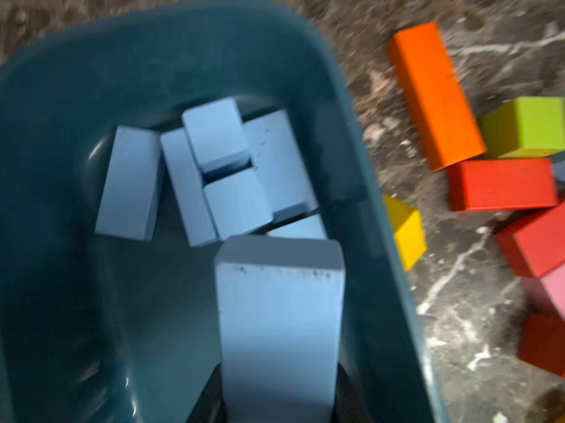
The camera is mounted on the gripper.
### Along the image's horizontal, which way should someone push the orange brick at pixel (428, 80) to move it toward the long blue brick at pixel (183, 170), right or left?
left

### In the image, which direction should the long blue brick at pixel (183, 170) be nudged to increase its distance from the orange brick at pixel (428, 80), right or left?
left

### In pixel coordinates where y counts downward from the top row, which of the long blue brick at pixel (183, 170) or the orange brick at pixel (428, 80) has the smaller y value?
the orange brick

